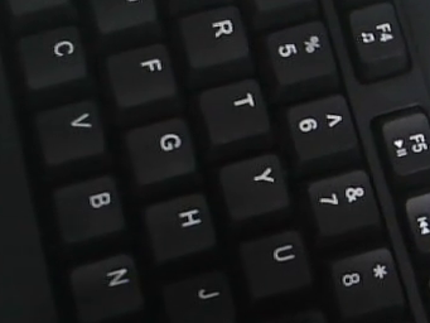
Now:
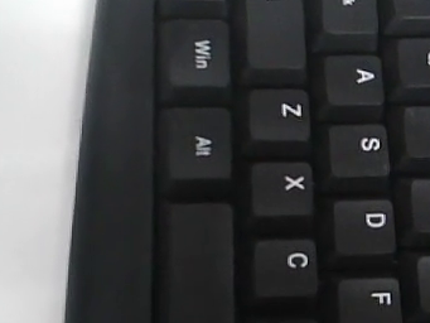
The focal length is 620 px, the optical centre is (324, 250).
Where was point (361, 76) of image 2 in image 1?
out of view
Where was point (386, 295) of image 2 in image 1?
[155, 62]
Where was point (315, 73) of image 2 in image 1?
out of view
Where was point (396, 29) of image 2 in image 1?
out of view
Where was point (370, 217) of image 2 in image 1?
out of view
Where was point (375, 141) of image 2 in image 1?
out of view
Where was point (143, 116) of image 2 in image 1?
out of view
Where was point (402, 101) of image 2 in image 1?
out of view
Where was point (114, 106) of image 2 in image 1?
out of view
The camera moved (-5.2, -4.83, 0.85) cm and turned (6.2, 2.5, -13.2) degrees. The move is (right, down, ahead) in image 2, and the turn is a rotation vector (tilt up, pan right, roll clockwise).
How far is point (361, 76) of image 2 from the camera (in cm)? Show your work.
In image 1: out of view, so can't triangulate
Estimated depth ≈ 15.7 cm
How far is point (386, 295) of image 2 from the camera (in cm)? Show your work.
In image 1: (155, 62)
Lens distortion: small
Without the rotation = (155, 62) rotated by (-6.2, -2.5, 13.2) degrees = (170, 95)
Parallax in x = 170 − 386 = -216 px
Pixels from centre = 170 − 324 = -154 px
Depth = (focal length × move right − pixels from centre × move ahead) / parallax = (620 × (-5.2) − (-154) × 0.85) / (-216) = (-3224 − (-130.9)) / (-216) = -3093.1 / (-216) = 14.3 cm
